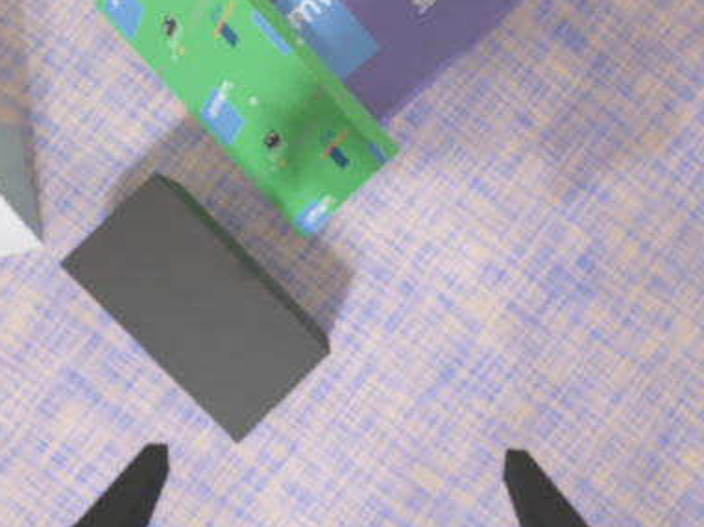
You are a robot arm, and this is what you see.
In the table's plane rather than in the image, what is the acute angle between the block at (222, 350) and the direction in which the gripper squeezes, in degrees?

45

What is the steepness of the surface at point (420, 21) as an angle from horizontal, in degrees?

0

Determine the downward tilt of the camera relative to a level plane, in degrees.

86

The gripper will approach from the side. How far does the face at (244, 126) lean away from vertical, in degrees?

37

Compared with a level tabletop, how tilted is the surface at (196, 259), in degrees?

0

